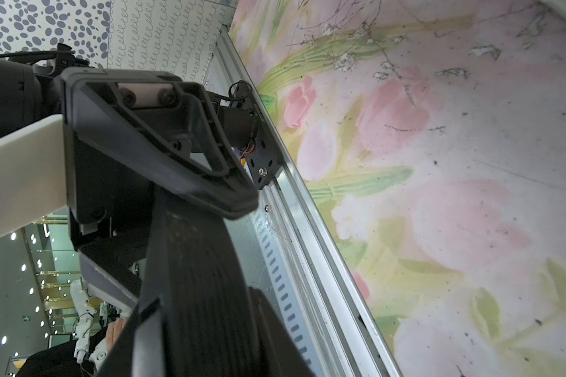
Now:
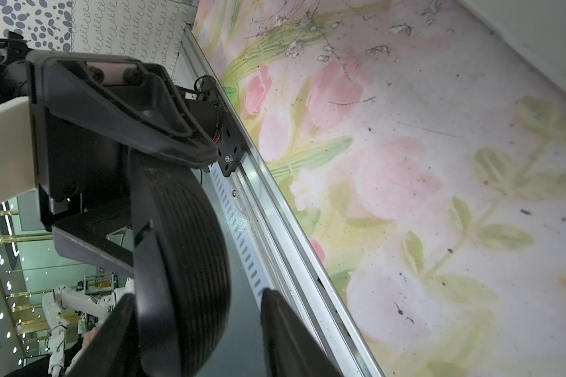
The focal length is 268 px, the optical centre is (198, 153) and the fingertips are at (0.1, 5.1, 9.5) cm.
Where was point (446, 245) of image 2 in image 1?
[533, 314]
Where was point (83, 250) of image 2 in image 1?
[106, 282]
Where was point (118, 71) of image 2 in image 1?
[152, 92]
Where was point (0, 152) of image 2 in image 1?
[30, 173]
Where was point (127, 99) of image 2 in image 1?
[158, 123]
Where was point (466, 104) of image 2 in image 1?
out of view
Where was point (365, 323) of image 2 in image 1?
out of view
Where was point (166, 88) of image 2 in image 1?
[203, 112]
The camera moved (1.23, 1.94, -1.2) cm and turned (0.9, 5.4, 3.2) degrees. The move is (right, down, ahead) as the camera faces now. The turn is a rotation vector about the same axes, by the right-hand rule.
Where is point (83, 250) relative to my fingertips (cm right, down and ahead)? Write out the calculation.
Same point in image 1: (106, 282)
Lens distortion: small
Corrected for the turn = (106, 282) rotated by (-0.9, -5.4, -3.2) degrees = (84, 298)
Shift in y = 298 − 250 = 48 px
Pixels from centre = 298 − 153 = 145 px
Depth = (focal length × move down − pixels from centre × move ahead) / shift = (268 × 1.94 − 145 × (-1.2)) / 48 = (519.92 − (-174)) / 48 = 693.92 / 48 = 14.5 cm
Right of the camera ≈ -6.2 cm
Down from the camera ≈ 4.9 cm
Offset = (right, down, depth) − fingertips = (-6.2, 4.9, 14.5) − (0.1, 5.1, 9.5) = (-6.3, -0.2, 5.0) cm
Is that point where the fingertips would close? no
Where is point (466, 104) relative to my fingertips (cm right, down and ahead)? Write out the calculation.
Same point in image 1: out of view, so can't triangulate
Depth ≈ 17.0 cm
Right of the camera ≈ 17.1 cm
Down from the camera ≈ -2.9 cm
Offset = (right, down, depth) − fingertips = (17.1, -2.9, 17.0) − (0.1, 5.1, 9.5) = (17.0, -8.0, 7.5) cm
Is that point where the fingertips would close? no
